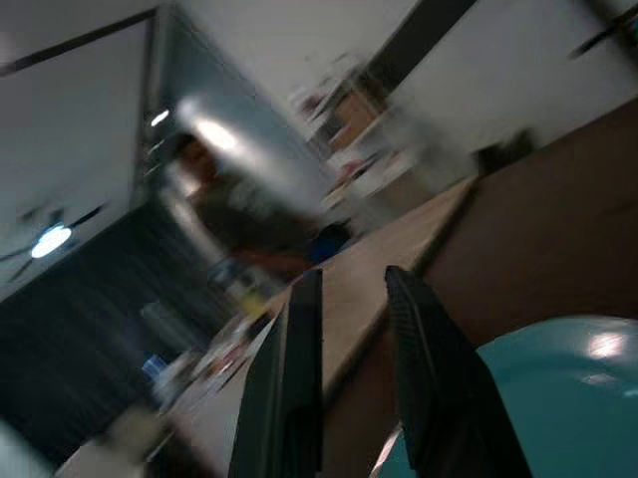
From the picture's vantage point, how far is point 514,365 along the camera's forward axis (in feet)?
0.848

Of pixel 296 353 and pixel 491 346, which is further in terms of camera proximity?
pixel 491 346

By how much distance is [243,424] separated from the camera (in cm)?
7.1

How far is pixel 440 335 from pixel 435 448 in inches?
0.79

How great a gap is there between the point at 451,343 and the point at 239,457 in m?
0.044

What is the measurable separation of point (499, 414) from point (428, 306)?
0.083 feet

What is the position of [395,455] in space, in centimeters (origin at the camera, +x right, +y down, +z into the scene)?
(5.3, 15.2, 27.3)

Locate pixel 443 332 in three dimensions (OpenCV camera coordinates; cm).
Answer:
(2.5, 2.0, 8.0)

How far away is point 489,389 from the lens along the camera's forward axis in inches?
2.80

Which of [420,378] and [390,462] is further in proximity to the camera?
[390,462]

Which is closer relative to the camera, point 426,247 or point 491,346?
point 491,346

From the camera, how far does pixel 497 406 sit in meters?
0.069

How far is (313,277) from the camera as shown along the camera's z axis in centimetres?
10.0

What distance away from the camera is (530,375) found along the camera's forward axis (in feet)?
0.801

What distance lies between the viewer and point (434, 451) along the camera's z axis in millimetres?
69

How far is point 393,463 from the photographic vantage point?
0.882ft
